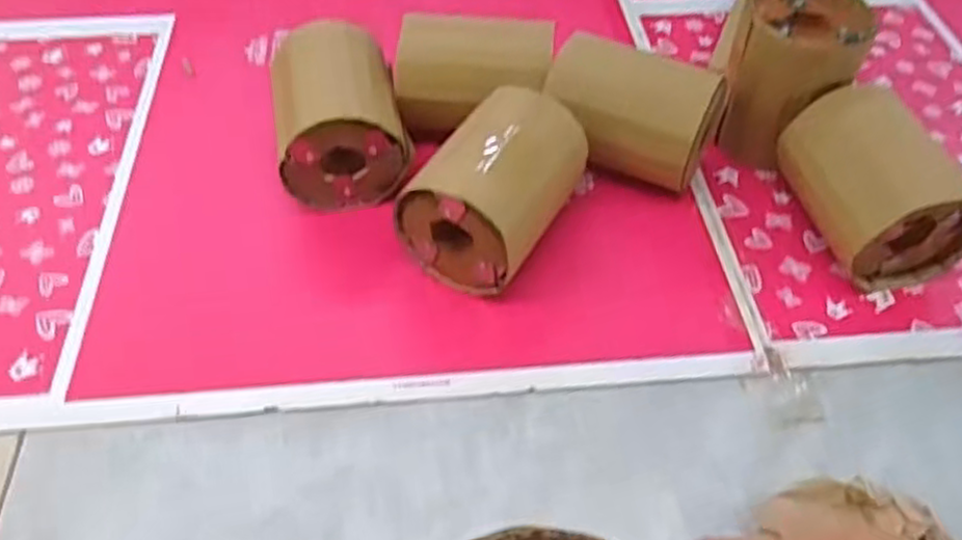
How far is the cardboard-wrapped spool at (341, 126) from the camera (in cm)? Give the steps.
Edge pixels: (341, 20), (341, 209)
Actual size ≈ 13.4 cm
Apparent size = 209 − 20 = 189 px
Focal length ≈ 770 px
Distance = focal length × actual size ÷ apparent size = 770 × 13.4 ÷ 189 = 54.6 cm
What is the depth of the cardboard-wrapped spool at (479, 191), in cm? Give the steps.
Edge pixels: (568, 108), (425, 270)
Actual size ≈ 13.9 cm
Apparent size = √((568 − 425)² + (270 − 108)²) = 216 px
Distance = focal length × actual size ÷ apparent size = 770 × 13.9 ÷ 216 = 49.6 cm
